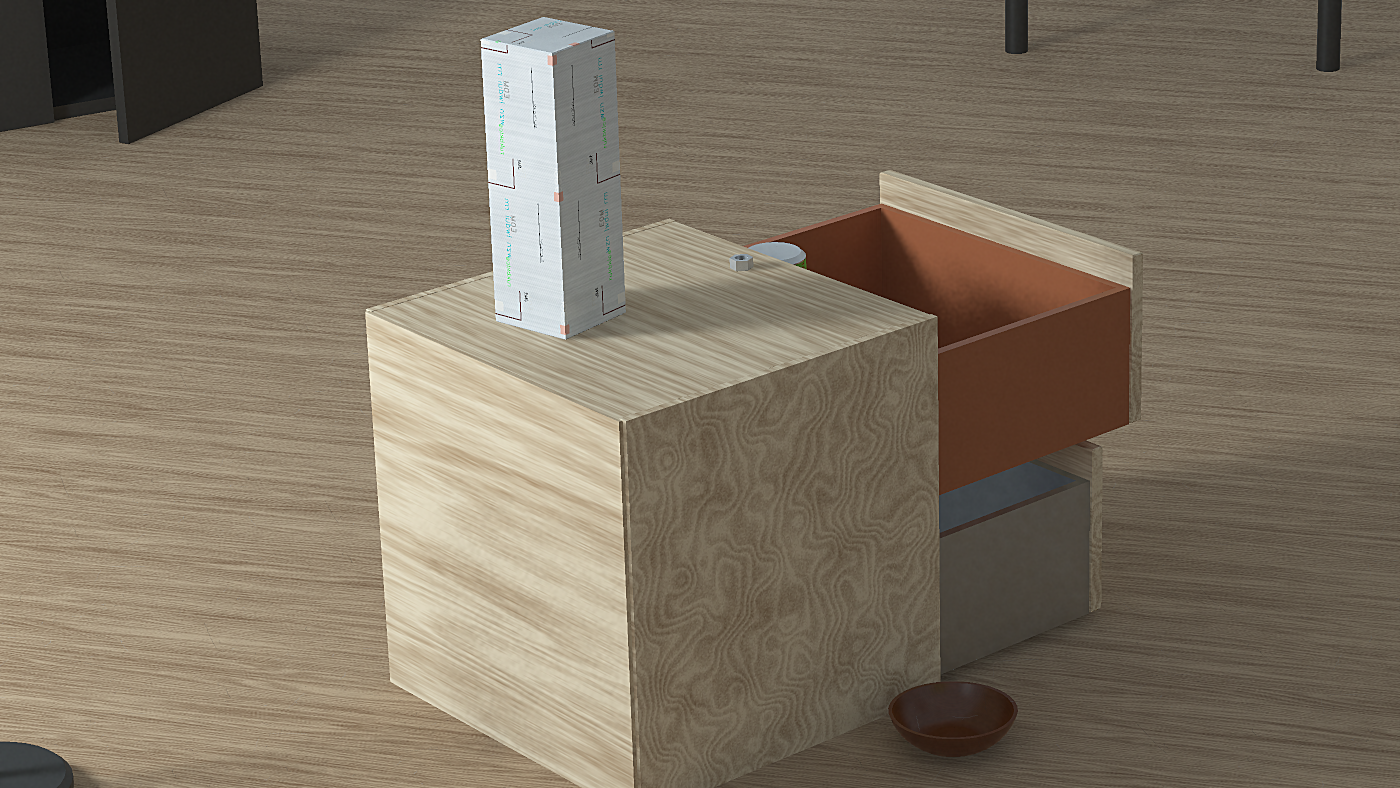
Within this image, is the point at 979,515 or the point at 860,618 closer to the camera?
the point at 860,618

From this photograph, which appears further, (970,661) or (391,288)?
(391,288)

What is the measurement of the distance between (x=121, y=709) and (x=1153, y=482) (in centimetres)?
94.9

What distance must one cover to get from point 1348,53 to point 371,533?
1736mm

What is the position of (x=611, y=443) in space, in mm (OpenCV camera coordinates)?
(-63, 35, 2668)

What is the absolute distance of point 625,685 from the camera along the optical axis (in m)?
2.735

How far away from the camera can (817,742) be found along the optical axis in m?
2.871

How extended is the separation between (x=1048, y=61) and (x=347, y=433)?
1.361 metres

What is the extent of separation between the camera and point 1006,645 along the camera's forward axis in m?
3.003

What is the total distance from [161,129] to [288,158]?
0.197 m

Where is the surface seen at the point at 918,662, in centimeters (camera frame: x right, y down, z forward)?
(17.0, 20.9, 292.1)

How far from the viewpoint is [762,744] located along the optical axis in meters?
2.832

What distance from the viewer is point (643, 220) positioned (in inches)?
158.77

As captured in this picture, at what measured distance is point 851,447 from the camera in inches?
110.57

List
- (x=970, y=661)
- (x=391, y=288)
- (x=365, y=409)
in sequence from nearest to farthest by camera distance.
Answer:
1. (x=970, y=661)
2. (x=365, y=409)
3. (x=391, y=288)

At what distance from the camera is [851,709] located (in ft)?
9.468

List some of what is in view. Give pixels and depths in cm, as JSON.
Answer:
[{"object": "bowl", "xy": [953, 717], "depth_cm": 289.2}]

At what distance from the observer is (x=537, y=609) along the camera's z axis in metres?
2.800
